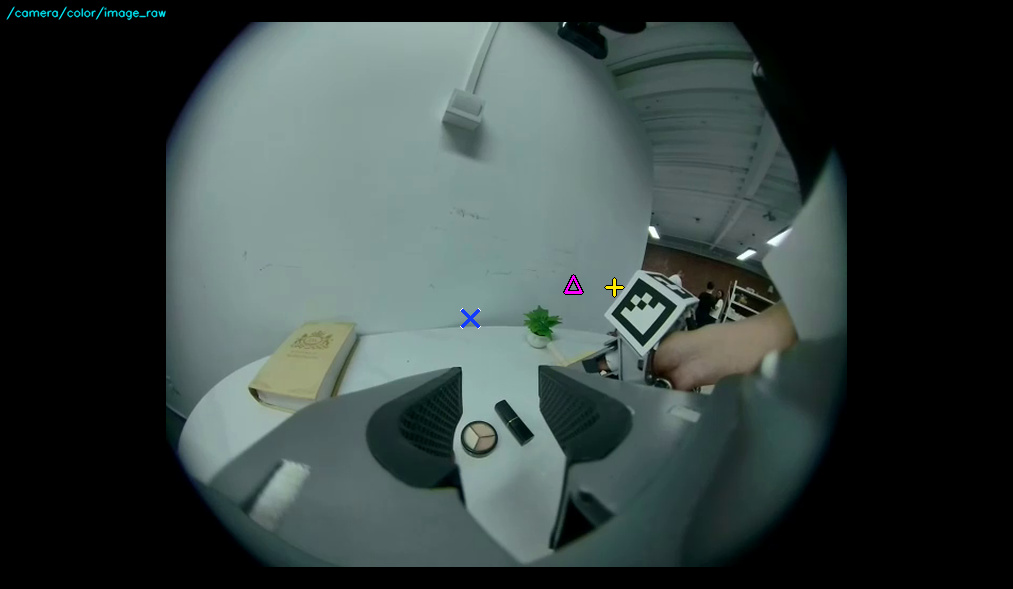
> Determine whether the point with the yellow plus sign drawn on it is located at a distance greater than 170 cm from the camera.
no
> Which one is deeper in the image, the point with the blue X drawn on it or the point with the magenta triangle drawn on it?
the point with the magenta triangle drawn on it
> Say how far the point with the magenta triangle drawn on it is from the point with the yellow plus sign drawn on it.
62.1 cm
